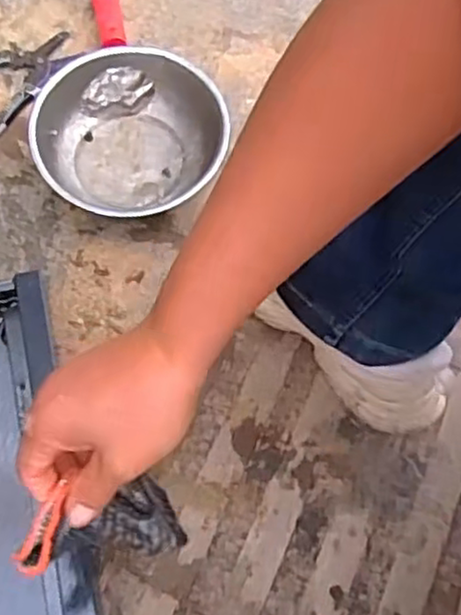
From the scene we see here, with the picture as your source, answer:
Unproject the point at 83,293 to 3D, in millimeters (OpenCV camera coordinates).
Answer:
(-149, -15, 684)

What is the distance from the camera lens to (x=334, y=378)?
674 mm

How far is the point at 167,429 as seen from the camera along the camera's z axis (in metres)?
0.324

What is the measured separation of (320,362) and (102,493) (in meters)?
0.370

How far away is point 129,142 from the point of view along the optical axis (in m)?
0.748

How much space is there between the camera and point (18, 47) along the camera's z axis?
0.781 meters

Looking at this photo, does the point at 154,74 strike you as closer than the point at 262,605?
No

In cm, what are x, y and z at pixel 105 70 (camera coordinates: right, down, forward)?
(-13.6, -25.8, 72.4)

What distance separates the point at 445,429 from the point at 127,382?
444 mm

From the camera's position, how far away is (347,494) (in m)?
0.650

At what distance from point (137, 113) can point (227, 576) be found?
18.71 inches

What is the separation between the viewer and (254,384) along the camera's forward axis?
67.8 centimetres

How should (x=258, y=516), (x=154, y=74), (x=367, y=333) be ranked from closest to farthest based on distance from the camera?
(x=367, y=333) → (x=258, y=516) → (x=154, y=74)

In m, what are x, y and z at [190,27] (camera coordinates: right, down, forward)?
(-0.049, -0.340, 0.816)

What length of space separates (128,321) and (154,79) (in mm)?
270

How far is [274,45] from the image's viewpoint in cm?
81.4

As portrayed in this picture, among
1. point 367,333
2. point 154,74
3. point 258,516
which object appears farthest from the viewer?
point 154,74

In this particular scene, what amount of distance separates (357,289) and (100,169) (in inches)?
12.99

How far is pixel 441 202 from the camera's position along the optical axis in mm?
434

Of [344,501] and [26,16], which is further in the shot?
[26,16]

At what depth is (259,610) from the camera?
0.611m

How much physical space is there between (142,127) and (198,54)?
12.6 centimetres
